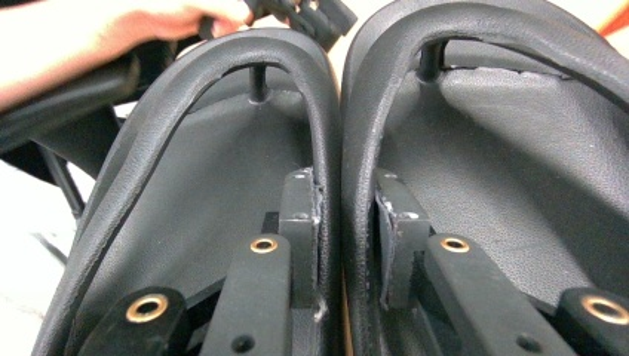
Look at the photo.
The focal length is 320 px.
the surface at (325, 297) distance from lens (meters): 0.087
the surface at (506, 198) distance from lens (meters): 0.134
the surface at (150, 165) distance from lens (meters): 0.115
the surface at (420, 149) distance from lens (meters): 0.158
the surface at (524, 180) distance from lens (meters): 0.137
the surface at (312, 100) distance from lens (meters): 0.113
